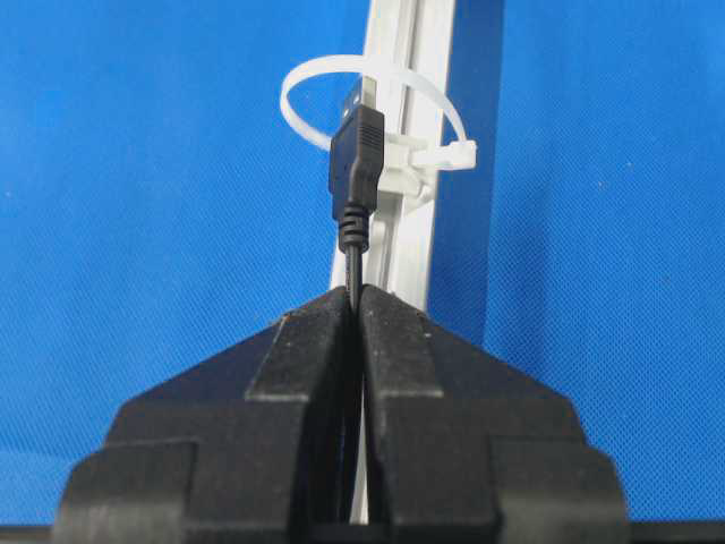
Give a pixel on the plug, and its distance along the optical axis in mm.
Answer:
(357, 170), 163 mm

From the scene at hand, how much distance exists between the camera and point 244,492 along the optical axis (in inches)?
2.59

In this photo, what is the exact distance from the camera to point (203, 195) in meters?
0.257

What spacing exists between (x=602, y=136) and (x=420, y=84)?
0.114m

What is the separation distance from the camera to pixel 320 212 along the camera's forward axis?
0.256 m

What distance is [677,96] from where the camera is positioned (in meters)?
0.281

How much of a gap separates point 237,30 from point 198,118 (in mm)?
42

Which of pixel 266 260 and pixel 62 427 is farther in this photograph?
pixel 266 260

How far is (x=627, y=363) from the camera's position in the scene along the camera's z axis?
24.1cm

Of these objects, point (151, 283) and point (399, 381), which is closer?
point (399, 381)

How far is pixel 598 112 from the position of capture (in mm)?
277

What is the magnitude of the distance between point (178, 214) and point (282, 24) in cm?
9.0

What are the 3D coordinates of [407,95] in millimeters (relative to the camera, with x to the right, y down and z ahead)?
(17, -63, 249)

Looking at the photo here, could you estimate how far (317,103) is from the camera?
27.4 cm

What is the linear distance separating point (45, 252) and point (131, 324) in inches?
1.58

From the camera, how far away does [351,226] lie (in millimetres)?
162

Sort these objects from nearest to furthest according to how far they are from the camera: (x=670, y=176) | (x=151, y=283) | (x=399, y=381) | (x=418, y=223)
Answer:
(x=399, y=381), (x=418, y=223), (x=151, y=283), (x=670, y=176)

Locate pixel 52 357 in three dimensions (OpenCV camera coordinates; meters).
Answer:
(-0.096, 0.024, 0.233)
